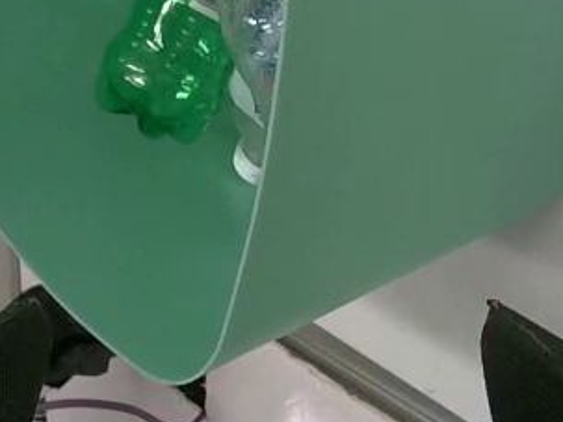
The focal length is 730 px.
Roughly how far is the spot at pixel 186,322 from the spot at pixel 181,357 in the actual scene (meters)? 0.029 m.
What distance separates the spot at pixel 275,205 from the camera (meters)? 0.202 m.
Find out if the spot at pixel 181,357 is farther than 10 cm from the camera Yep.
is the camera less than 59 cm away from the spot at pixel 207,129 Yep.
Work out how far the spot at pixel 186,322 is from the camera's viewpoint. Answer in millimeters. 288 mm.
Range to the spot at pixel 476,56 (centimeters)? 24.6 cm.
